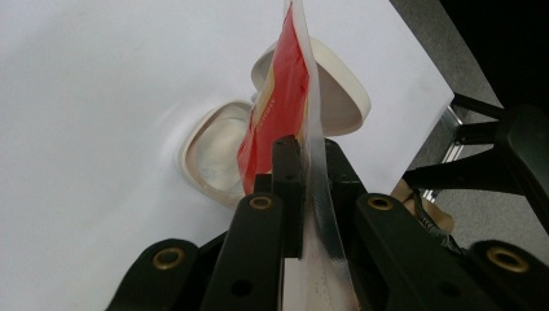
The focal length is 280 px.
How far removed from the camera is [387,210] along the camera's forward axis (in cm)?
7.1

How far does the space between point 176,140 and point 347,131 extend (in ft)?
0.60

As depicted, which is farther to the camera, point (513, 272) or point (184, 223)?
point (184, 223)

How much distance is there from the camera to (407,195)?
486mm

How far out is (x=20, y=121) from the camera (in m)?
0.24

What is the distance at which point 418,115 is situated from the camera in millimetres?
418

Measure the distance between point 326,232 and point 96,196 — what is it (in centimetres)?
25.7

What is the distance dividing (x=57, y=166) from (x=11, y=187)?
0.04 meters

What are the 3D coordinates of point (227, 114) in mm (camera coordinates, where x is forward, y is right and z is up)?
(220, -37, 32)

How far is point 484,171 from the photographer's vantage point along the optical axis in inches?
18.23

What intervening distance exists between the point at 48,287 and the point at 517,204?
216.0cm

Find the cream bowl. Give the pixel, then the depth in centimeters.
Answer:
(216, 156), 30.5 centimeters

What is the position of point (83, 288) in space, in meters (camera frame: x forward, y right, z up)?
(0.259, -0.177, -0.123)

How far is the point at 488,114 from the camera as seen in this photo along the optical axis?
1.25 m

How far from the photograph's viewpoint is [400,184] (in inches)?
19.90

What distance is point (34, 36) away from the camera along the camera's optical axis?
243 mm

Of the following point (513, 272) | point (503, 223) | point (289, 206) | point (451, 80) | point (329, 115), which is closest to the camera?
point (513, 272)

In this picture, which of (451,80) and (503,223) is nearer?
(451,80)
